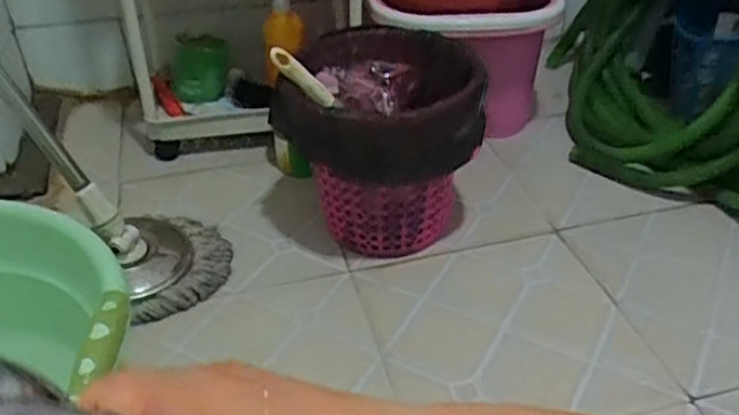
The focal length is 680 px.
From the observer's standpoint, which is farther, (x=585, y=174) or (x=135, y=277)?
(x=585, y=174)

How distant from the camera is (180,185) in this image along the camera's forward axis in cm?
102.3

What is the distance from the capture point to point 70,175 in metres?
0.79

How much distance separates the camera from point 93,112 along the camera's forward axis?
1.13 metres

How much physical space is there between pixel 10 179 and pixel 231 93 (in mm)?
379

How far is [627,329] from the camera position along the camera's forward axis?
2.524ft

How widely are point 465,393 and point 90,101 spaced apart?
85.0 cm

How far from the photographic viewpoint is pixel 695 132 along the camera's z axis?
1.00m

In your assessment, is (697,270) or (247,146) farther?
(247,146)

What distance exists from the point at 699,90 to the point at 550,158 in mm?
329

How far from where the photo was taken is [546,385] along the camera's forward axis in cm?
73.7

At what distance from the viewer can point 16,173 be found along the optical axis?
107.1 centimetres

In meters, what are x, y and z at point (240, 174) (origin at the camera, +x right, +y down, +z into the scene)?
(-0.201, -0.051, 1.050)

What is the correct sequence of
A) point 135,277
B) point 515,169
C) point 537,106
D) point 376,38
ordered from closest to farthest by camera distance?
1. point 135,277
2. point 376,38
3. point 515,169
4. point 537,106

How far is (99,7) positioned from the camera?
112.2 centimetres

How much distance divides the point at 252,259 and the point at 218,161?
21.0cm

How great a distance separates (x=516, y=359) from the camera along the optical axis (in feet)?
2.45

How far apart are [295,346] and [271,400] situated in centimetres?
58.6

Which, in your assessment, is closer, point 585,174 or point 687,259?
point 687,259

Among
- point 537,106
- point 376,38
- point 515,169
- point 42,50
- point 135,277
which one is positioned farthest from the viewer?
point 537,106

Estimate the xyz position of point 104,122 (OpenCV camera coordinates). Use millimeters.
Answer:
(-439, -140, 1119)

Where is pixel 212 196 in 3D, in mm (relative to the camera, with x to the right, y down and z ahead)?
(-235, -17, 1011)

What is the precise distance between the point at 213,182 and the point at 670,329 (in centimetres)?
66.5
